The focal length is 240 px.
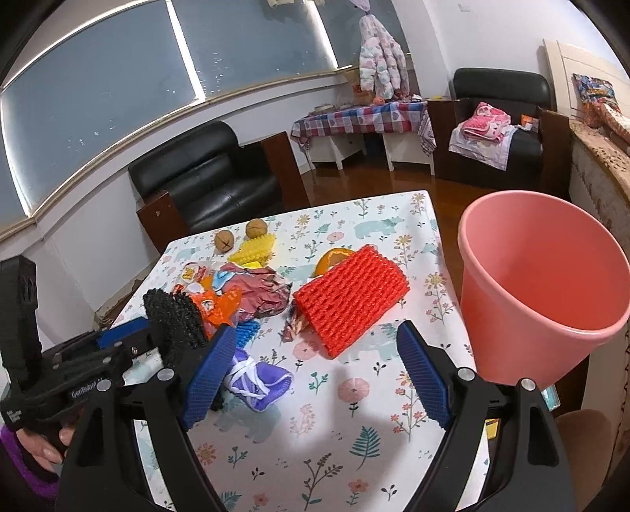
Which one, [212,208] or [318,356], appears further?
[212,208]

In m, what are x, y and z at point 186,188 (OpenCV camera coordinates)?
(-0.805, -0.441, 1.298)

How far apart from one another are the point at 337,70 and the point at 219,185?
6.264 feet

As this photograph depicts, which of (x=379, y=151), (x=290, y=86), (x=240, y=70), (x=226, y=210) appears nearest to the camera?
(x=226, y=210)

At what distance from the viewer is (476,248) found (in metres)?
0.231

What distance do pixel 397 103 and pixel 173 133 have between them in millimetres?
1565

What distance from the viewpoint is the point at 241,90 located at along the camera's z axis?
152.9cm

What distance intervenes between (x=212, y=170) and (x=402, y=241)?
1481 mm

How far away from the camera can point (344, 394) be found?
0.511ft

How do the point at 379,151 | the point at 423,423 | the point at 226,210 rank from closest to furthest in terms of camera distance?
the point at 423,423, the point at 226,210, the point at 379,151

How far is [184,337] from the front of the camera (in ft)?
0.503

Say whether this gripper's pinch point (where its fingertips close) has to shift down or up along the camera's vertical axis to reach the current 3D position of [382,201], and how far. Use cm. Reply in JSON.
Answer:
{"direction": "up", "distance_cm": 12.1}

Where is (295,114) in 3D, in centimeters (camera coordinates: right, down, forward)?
(-19.5, -137.2, 200.5)

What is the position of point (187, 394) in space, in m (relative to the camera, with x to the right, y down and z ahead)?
(-0.043, 0.045, 0.063)

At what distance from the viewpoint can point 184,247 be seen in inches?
17.43

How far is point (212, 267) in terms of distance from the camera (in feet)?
1.114

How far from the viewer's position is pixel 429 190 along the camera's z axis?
1346mm

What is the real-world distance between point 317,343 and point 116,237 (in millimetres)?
1805

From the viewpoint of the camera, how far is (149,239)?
1485mm

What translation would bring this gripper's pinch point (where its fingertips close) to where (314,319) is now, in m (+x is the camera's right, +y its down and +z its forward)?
(-0.002, 0.011, 0.059)

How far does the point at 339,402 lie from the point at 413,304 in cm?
10.6

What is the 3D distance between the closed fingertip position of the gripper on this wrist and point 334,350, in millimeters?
61

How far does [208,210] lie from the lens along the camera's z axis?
3.715ft

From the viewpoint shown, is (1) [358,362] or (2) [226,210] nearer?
(1) [358,362]

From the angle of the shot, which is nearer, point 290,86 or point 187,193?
point 187,193

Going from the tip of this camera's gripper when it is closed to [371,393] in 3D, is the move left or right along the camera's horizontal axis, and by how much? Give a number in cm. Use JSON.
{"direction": "right", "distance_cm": 3.8}

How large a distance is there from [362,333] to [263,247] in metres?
0.186
